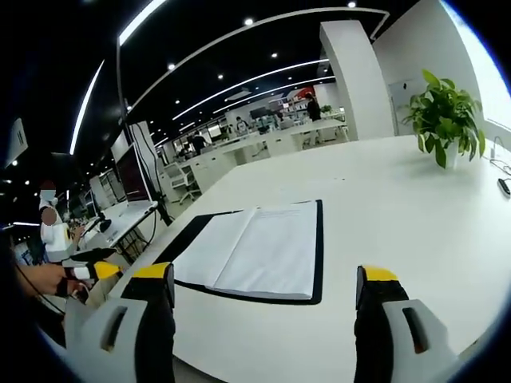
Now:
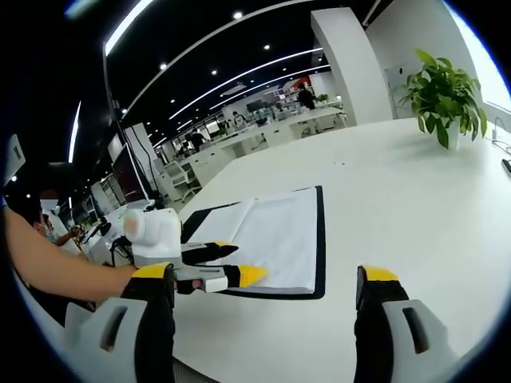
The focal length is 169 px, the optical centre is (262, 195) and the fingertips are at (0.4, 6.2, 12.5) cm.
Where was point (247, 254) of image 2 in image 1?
[248, 262]
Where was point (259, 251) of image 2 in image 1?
[260, 260]
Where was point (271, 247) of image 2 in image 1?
[271, 257]
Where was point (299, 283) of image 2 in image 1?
[298, 290]
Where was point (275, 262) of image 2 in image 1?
[275, 270]
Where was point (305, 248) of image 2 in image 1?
[304, 258]
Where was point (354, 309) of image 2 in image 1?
[353, 309]
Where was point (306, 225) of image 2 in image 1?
[306, 237]
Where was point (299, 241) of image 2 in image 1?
[298, 251]
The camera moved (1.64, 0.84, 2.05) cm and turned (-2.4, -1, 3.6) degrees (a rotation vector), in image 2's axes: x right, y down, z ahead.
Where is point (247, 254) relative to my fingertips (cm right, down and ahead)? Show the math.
Same point in image 1: (248, 262)
Lens distortion: small
Corrected for the turn = (248, 262) rotated by (2.4, 1, -3.6) degrees = (255, 255)
Parallax in x = 255 - 247 = 8 px, too small to triangulate
Estimated depth ≈ 31.4 cm
Right of the camera ≈ -3.0 cm
Down from the camera ≈ 11.5 cm
From the fingertips = (right, down, depth) - fingertips = (-3.0, 11.5, 31.4) - (0.4, 6.2, 12.5) = (-3.4, 5.3, 18.9) cm
Would the fingertips close on that exact spot? no
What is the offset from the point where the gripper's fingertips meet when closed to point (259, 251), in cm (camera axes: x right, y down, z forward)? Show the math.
Same point in image 1: (260, 260)
Lens distortion: small
Corrected for the turn = (260, 260) rotated by (2.4, 1, -3.6) degrees = (267, 252)
Parallax in x = 267 - 259 = 8 px, too small to triangulate
Estimated depth ≈ 30.7 cm
Right of the camera ≈ -0.6 cm
Down from the camera ≈ 10.7 cm
From the fingertips = (right, down, depth) - fingertips = (-0.6, 10.7, 30.7) - (0.4, 6.2, 12.5) = (-1.0, 4.5, 18.2) cm
Would the fingertips close on that exact spot? no
